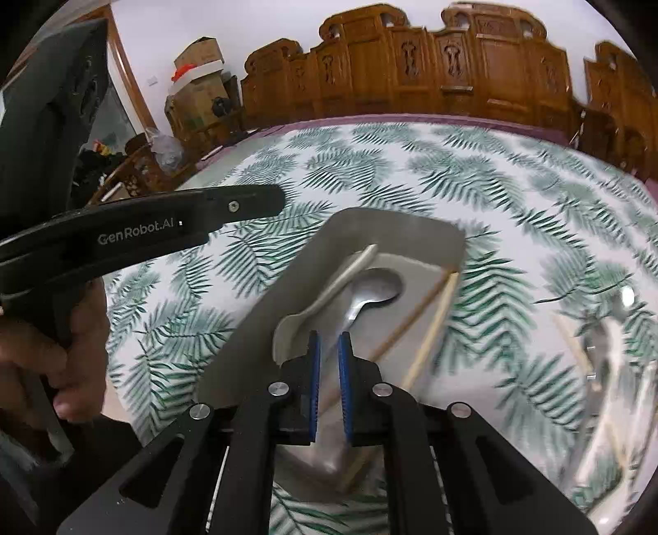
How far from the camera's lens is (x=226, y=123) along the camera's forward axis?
153.4 centimetres

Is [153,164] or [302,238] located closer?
[302,238]

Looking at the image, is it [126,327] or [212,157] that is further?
[212,157]

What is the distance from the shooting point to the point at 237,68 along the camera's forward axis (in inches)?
54.79

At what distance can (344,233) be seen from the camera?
9.40 inches

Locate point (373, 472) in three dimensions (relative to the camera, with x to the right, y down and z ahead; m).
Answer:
(0.029, 0.123, 0.124)

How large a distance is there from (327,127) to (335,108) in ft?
2.498

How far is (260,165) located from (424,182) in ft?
1.357

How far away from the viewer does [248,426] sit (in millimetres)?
60

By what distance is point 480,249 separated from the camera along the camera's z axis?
0.222m

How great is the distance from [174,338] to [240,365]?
0.141 meters

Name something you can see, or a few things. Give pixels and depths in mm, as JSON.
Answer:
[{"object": "metal spoon", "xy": [370, 296], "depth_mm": 212}, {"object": "metal tray", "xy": [288, 280], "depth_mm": 196}, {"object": "white plastic spoon", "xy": [329, 288], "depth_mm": 236}]

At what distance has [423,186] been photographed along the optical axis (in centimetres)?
32.2

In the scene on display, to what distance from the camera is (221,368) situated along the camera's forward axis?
15.4 cm

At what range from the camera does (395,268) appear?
23.3 cm

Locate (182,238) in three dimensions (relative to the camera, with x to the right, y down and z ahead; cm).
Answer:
(-4.7, -1.3, 7.3)

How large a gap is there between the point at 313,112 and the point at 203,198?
1590 millimetres

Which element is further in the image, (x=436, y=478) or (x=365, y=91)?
(x=365, y=91)
